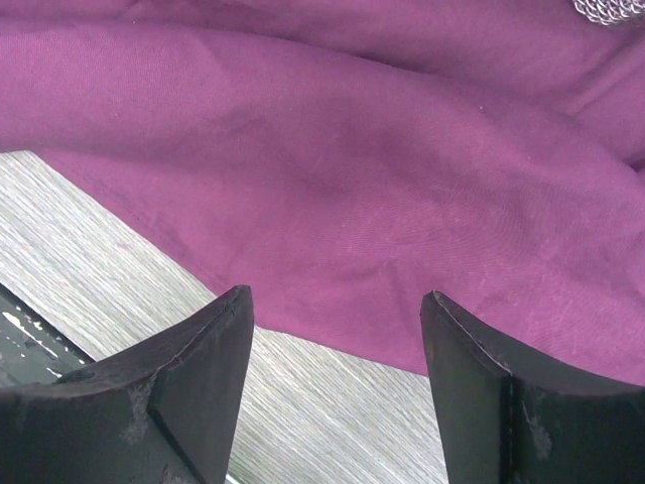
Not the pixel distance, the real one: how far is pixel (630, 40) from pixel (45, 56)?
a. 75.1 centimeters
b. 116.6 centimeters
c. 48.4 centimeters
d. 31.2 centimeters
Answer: d.
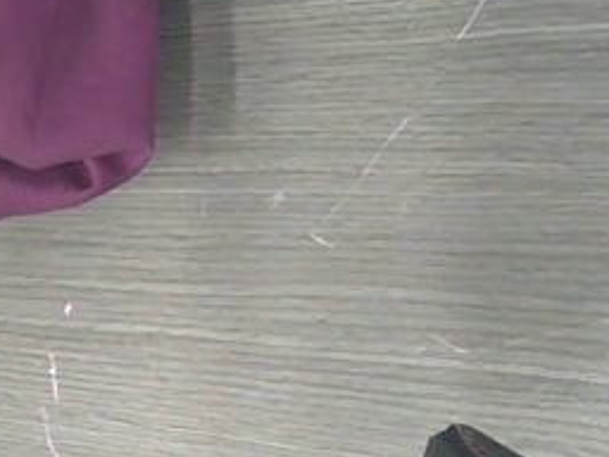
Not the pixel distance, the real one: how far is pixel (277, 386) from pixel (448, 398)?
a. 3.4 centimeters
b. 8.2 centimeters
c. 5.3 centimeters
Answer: c.
